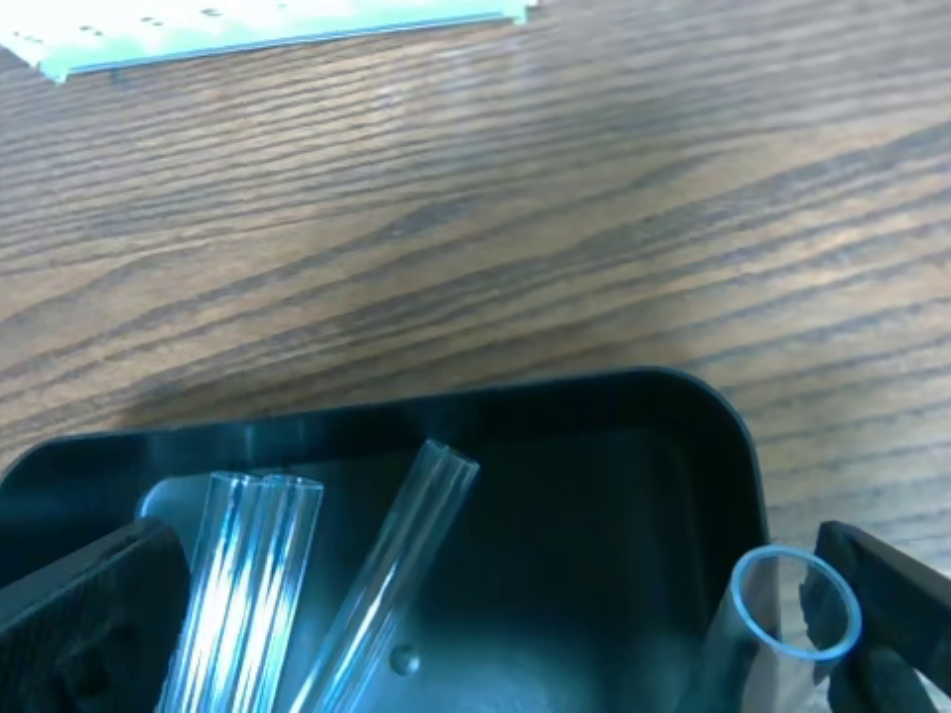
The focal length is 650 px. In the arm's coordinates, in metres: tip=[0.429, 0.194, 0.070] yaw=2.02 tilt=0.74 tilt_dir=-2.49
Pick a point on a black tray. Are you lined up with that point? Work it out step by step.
Black tray: pixel (518, 446)
Spot straight below the gripper: (548, 543)
Gap right in the picture ≈ -0.009 m
Gap up in the picture ≈ 0.025 m
Picture right, in the arm's axes = (cos(yaw), sin(yaw)) = (cos(2.02), sin(2.02)) = (-0.434, 0.901)
Picture up, in the arm's axes = (-sin(yaw), cos(yaw)) = (-0.901, -0.434)
Move = gap right × picture right + gap up × picture up = -0.009 × (-0.434, 0.901) + 0.025 × (-0.901, -0.434) = (-0.019, -0.019) m
Target = tip + move = (0.429, 0.194) + (-0.019, -0.019) = (0.410, 0.175) m
Distance to move = √((-0.019)² + (-0.019)²) = 0.027 m
Lined up (within 0.02 m)? 0.027 ≥ 0.02, so no
